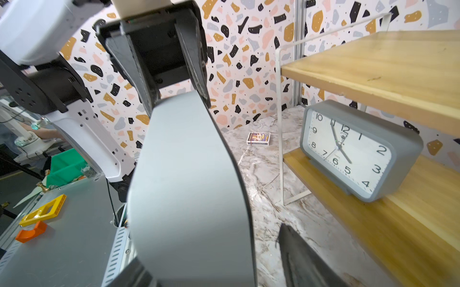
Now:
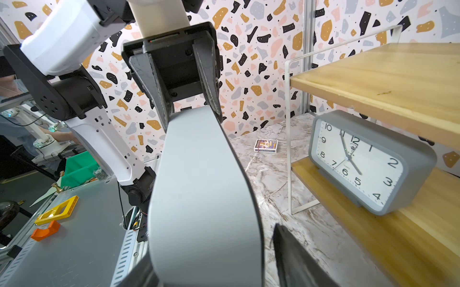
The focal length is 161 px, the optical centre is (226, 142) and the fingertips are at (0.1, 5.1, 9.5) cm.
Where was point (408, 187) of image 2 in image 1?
[396, 173]
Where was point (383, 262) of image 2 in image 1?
[372, 247]
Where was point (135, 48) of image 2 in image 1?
[113, 29]
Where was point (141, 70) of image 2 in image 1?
[119, 53]
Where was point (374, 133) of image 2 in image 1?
[364, 121]
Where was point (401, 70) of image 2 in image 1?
[390, 57]
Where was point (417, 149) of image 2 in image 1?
[405, 136]
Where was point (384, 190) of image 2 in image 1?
[372, 177]
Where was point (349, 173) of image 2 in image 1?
[339, 163]
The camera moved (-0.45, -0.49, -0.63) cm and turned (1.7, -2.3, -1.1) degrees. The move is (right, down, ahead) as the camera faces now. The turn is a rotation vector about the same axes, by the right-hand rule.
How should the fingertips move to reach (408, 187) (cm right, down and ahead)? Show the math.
Match in image 1: (396, 173)
Lens distortion: small
With the camera's turn undone = (396, 173) rotated by (-1.7, 2.3, 1.1) degrees = (411, 183)
Shift in y = 183 − 187 = -4 px, too small to triangulate
Estimated depth ≈ 19.0 cm
Right of the camera ≈ 21.5 cm
Down from the camera ≈ 4.9 cm
From the fingertips = (right, down, depth) − fingertips = (21.5, 4.9, 19.0) − (0.1, 5.1, 9.5) = (21.4, -0.2, 9.5) cm
Between the fingers? no
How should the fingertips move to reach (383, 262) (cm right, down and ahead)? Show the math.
Match in image 1: (372, 247)
Lens distortion: small
With the camera's turn undone = (372, 247) rotated by (-1.7, 2.3, 1.1) degrees = (385, 261)
Shift in x = 385 − 383 = 2 px, too small to triangulate
Estimated depth ≈ 19.3 cm
Right of the camera ≈ 18.9 cm
Down from the camera ≈ 13.4 cm
From the fingertips = (right, down, depth) − fingertips = (18.9, 13.4, 19.3) − (0.1, 5.1, 9.5) = (18.8, 8.3, 9.8) cm
Between the fingers? no
